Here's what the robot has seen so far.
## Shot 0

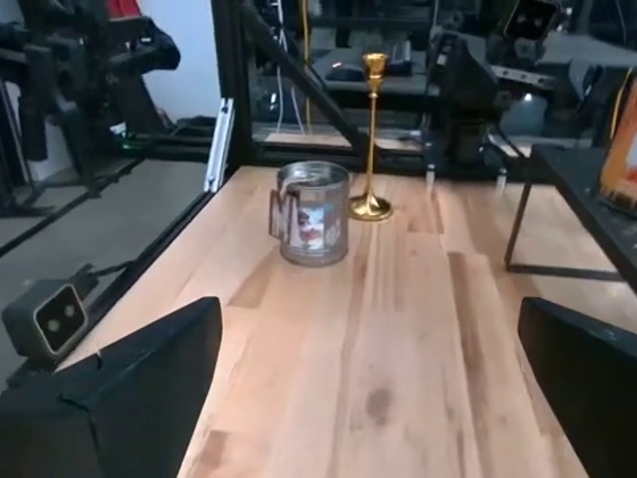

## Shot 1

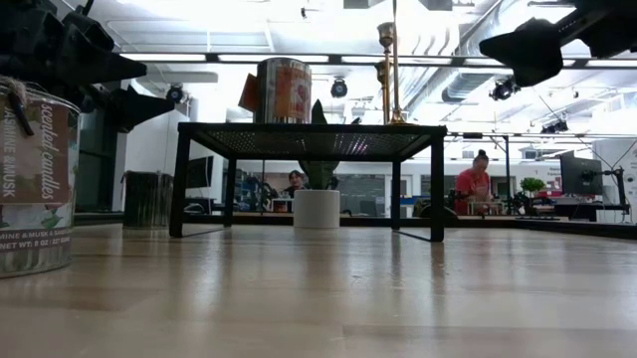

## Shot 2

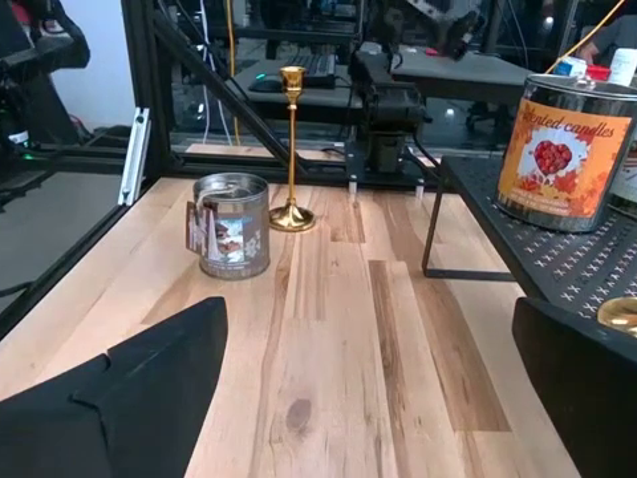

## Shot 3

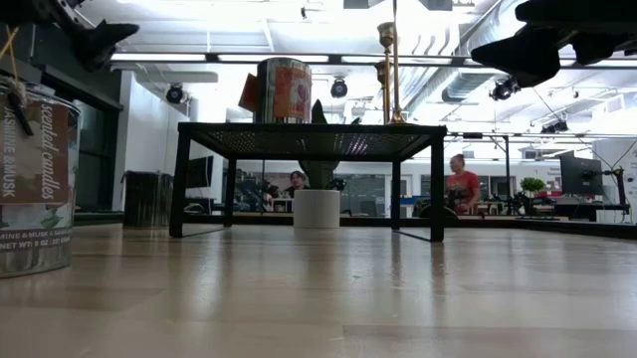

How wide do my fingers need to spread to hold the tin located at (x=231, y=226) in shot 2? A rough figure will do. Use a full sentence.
The tin located at (x=231, y=226) in shot 2 is roughly 8cm across.
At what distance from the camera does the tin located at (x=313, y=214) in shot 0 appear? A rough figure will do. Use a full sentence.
Measured from the camera, the tin located at (x=313, y=214) in shot 0 is 43cm away.
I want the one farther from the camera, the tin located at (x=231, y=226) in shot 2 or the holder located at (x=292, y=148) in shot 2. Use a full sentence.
Between the holder located at (x=292, y=148) in shot 2 and the tin located at (x=231, y=226) in shot 2, the one that lies farther from the camera is the holder.
